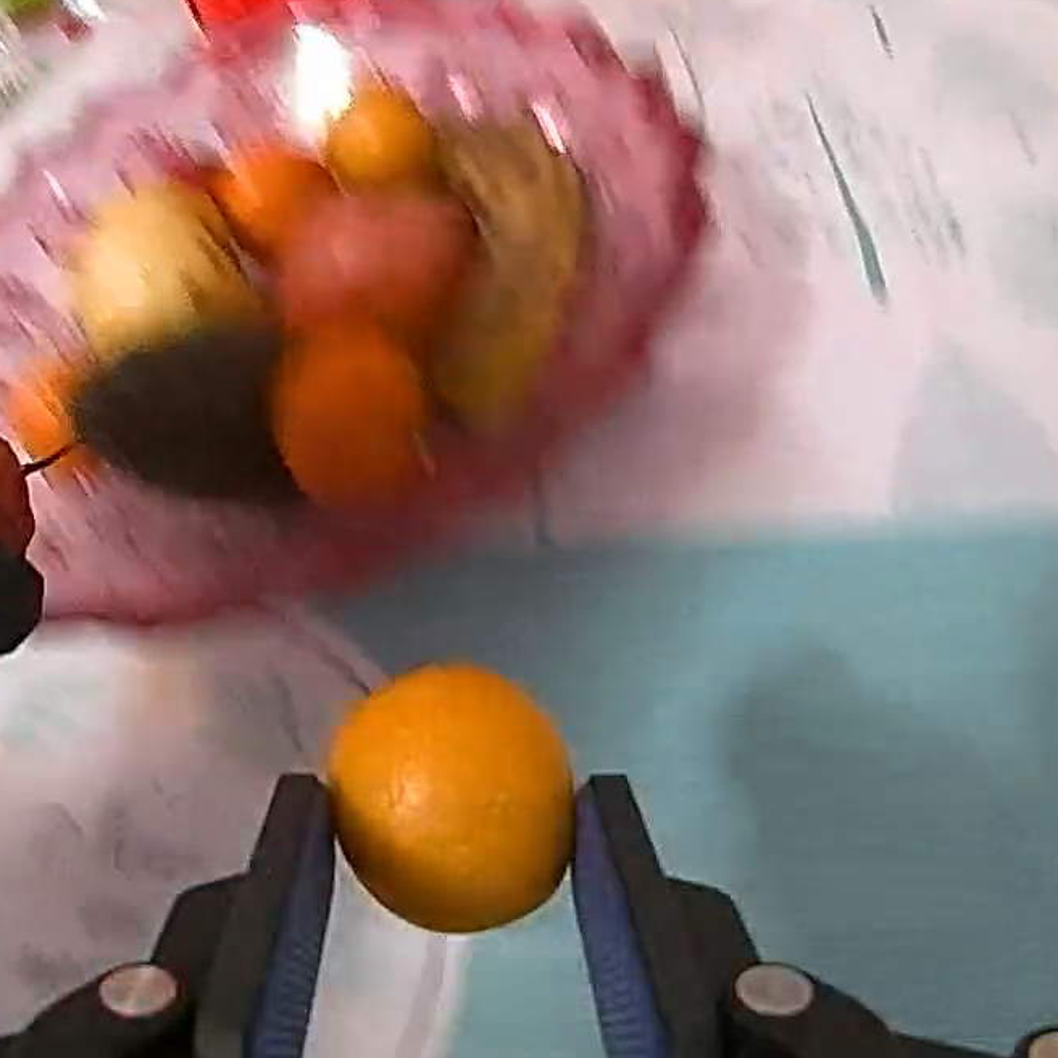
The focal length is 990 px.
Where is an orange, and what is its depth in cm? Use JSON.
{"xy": [450, 778], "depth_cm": 11.1}
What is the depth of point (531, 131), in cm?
28.5
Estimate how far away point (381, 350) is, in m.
0.253
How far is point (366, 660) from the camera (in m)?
0.272
